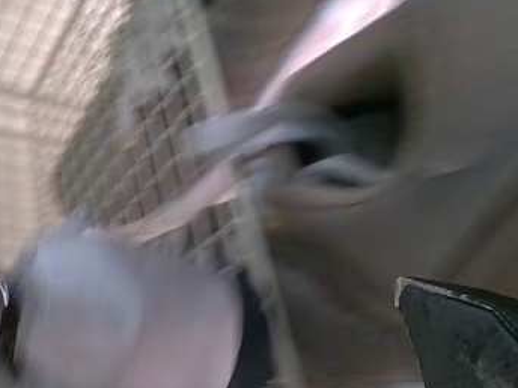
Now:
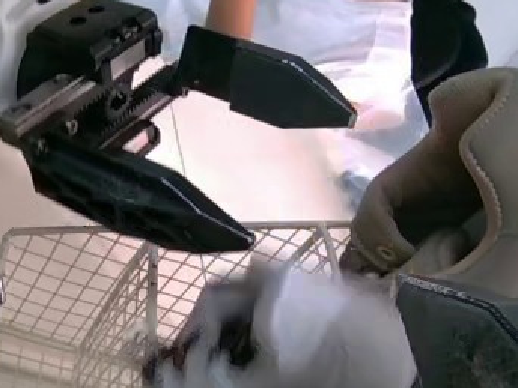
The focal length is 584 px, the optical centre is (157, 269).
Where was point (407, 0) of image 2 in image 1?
out of view
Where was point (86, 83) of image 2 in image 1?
out of view
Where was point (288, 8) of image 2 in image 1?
out of view
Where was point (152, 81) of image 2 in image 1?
out of view
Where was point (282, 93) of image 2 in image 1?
out of view
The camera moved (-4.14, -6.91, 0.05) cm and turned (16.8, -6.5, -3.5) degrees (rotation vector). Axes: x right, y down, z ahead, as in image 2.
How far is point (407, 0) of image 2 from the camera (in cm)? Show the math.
In image 1: out of view, so can't triangulate
Depth by eye ~ 91.9 cm
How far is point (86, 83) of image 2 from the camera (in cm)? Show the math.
In image 1: out of view, so can't triangulate
Depth by eye ~ 19.8 cm
